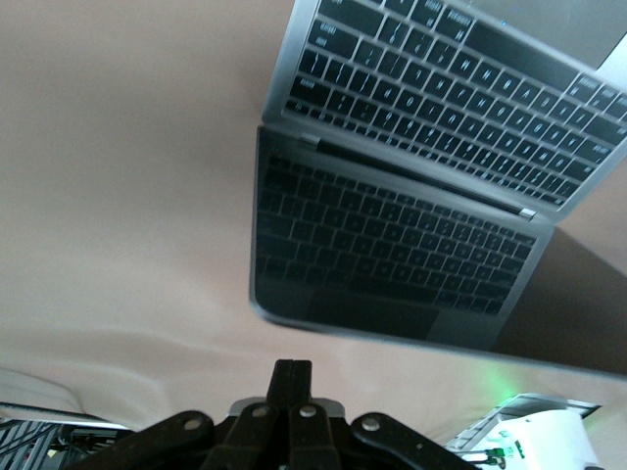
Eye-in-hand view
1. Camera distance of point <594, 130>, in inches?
Close to 12.2in.
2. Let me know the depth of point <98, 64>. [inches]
Its depth is about 9.9in.
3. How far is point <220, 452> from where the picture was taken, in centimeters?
9.1cm.
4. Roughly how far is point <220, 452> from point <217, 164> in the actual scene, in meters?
roughly 0.249m
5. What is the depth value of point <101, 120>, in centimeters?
Around 27.6cm.
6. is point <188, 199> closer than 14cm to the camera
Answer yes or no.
No.
